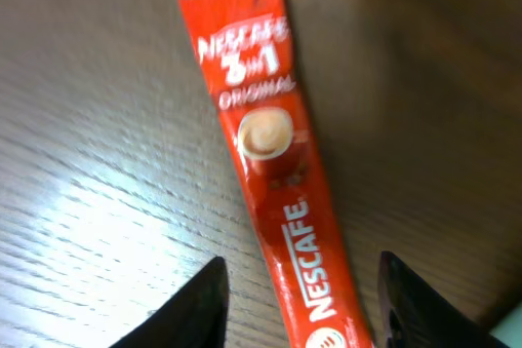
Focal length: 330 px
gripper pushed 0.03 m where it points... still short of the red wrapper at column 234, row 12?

yes

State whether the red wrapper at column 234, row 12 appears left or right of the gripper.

left

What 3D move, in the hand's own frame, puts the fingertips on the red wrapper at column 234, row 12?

left 0.021 m, then up 0.070 m, then forward 0.052 m

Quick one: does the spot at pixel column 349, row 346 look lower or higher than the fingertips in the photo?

lower

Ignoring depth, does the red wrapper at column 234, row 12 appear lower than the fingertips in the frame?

no

